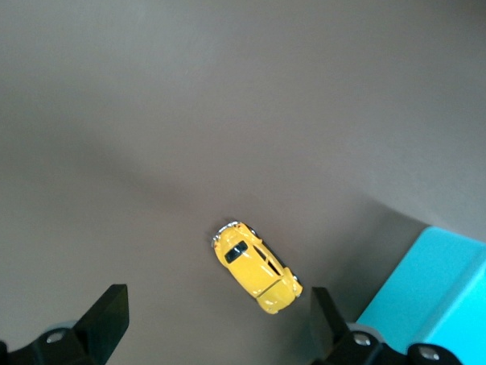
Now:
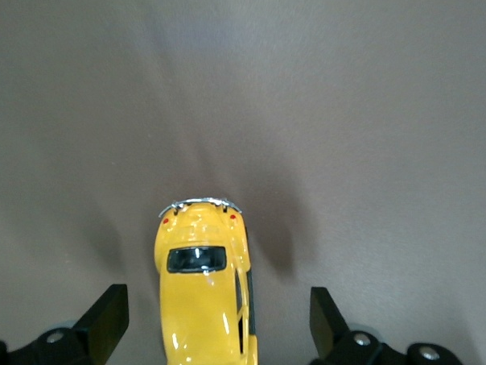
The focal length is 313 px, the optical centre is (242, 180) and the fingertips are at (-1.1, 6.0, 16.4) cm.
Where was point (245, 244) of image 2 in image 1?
[251, 234]
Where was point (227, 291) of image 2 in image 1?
[255, 255]
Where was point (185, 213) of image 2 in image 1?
[221, 238]
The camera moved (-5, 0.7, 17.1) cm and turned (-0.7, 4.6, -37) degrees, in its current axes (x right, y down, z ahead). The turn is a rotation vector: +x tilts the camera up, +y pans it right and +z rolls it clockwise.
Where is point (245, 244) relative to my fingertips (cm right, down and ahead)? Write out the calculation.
Same point in image 1: (251, 234)
Lens distortion: small
With the camera's turn undone = (251, 234) rotated by (0.7, -4.6, 37) degrees = (194, 217)
Parallax in x = 194 - 245 = -51 px
Pixels from centre = 194 - 242 = -48 px
Depth = (focal length * move right - pixels from centre * move ahead) / parallax = (313 * (-5) - (-48) * 17.1) / (-51) = (-1565 - (-820.8)) / (-51) = -744.2 / (-51) = 14.6 cm
Right of the camera = (x - centre x) * depth / focal length = (245 - 242) * 14.6 / 313 = 0.1 cm
Down from the camera = (y - centre y) * depth / focal length = (244 - 180) * 14.6 / 313 = 3.0 cm
Offset = (right, down, depth) - fingertips = (0.1, 3.0, 14.6) - (-1.1, 6.0, 16.4) = (1.2, -3.0, -1.8) cm
Between the fingers? no
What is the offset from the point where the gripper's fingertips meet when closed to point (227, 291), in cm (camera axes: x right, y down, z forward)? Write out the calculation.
Same point in image 1: (255, 255)
Lens distortion: small
With the camera's turn undone = (255, 255) rotated by (0.7, -4.6, 37) degrees = (185, 236)
Parallax in y = 236 - 291 = -55 px
Pixels from centre = 236 - 180 = 56 px
Depth = (focal length * move down - pixels from centre * move ahead) / parallax = (313 * 0.7 - 56 * 17.1) / (-55) = (219.1 - 957.6) / (-55) = -738.5 / (-55) = 13.4 cm
Right of the camera = (x - centre x) * depth / focal length = (227 - 242) * 13.4 / 313 = -0.6 cm
Down from the camera = (y - centre y) * depth / focal length = (291 - 180) * 13.4 / 313 = 4.8 cm
Offset = (right, down, depth) - fingertips = (-0.6, 4.8, 13.4) - (-1.1, 6.0, 16.4) = (0.5, -1.2, -3.0) cm
Between the fingers? maybe
